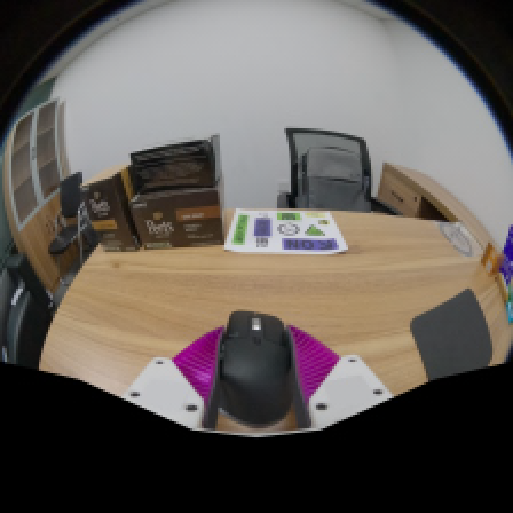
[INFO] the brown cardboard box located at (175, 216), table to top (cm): 9.5
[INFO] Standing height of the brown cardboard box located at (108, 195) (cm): 14.5
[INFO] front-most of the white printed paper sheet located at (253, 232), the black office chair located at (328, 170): white printed paper sheet
